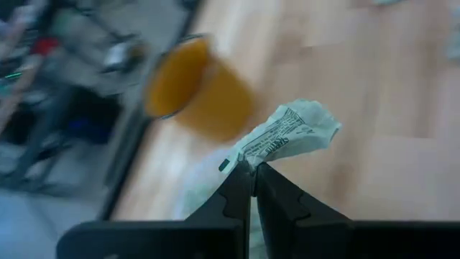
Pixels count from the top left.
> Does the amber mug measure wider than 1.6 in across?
yep
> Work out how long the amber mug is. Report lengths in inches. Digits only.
5.1
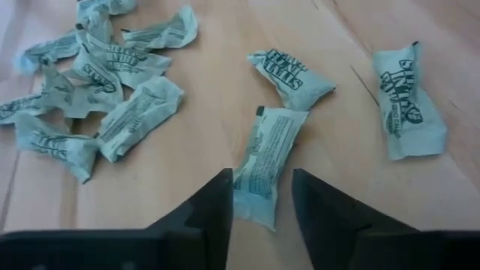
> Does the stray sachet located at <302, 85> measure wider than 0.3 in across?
yep
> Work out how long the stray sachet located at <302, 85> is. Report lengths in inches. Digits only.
1.9
